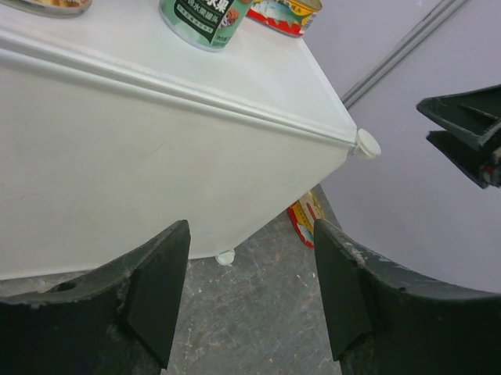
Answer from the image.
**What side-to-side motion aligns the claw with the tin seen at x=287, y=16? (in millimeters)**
45 millimeters right.

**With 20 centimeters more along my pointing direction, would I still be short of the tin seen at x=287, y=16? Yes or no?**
Yes.

